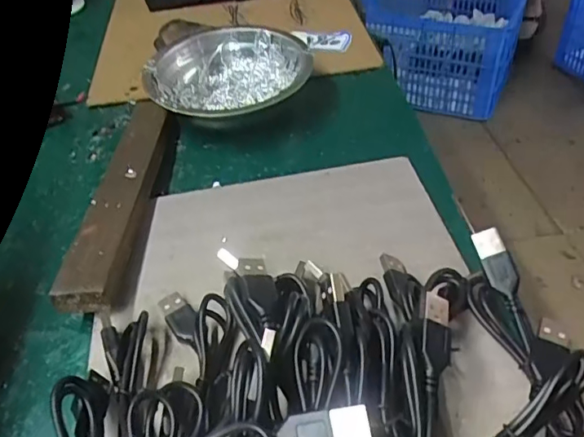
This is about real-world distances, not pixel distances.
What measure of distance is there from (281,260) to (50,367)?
0.13 meters

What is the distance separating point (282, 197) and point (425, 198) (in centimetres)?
8.7

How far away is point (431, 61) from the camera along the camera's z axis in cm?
112.3

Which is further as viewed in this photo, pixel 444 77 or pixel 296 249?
pixel 444 77

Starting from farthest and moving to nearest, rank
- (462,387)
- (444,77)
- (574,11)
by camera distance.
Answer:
(444,77) > (574,11) > (462,387)

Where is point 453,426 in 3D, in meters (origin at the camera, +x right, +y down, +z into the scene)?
(0.069, 0.088, 0.226)

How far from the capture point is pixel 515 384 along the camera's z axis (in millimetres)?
237

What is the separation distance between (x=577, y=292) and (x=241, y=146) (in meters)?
0.94

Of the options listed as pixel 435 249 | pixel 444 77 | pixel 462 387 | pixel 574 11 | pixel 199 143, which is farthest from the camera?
pixel 444 77

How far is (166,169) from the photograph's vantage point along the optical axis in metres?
0.38

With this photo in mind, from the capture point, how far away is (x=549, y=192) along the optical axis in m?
1.19

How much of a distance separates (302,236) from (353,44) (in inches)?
8.72

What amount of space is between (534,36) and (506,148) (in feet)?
0.97

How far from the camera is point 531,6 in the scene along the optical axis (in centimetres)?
112.2

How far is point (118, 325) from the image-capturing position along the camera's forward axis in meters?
0.27

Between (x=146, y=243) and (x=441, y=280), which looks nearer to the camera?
(x=441, y=280)

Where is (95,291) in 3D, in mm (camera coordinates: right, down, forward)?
(-99, 37, 270)

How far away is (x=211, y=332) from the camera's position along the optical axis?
10.58 inches

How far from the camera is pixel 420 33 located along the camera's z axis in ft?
3.52

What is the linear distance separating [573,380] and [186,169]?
26.8 cm

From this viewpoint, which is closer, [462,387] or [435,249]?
[462,387]

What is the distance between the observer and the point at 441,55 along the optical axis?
1097 millimetres

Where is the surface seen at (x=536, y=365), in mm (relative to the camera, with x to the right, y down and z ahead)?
(102, 61, 223)
